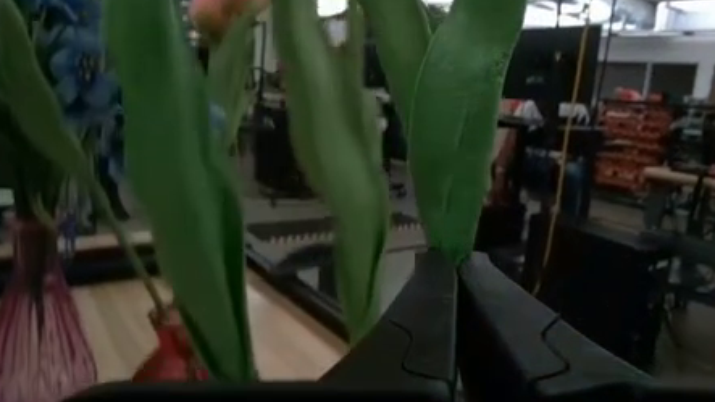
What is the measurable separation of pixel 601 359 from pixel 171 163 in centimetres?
11.2

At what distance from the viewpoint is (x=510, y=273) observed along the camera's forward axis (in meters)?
2.853

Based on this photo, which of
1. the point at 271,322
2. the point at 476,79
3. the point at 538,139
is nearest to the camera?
the point at 476,79

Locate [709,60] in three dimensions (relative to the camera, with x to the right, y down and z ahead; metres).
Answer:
(3.223, -1.285, 4.441)

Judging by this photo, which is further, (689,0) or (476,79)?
(689,0)

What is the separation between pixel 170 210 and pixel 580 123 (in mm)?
2719

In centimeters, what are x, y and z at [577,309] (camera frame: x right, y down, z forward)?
(92.8, 45.7, 214.0)

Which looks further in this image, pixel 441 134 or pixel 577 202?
pixel 577 202

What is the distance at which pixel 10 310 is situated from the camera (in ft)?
1.140

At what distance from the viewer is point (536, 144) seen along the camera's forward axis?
292.3 cm

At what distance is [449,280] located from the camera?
88mm

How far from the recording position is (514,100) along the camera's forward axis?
295.4cm

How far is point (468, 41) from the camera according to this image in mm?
113

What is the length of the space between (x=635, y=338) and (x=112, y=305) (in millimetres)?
2008

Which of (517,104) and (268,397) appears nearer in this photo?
(268,397)

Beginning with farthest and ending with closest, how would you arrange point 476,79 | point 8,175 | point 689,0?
point 689,0 > point 8,175 > point 476,79

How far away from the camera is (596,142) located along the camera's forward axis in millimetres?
2607

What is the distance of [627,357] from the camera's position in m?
1.981

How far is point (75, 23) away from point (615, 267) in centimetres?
212.3

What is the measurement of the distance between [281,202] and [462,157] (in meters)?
4.246

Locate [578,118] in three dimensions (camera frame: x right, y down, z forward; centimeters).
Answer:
(111.6, -41.5, 253.0)

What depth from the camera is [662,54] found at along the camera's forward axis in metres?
4.700

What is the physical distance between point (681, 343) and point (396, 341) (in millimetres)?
2752
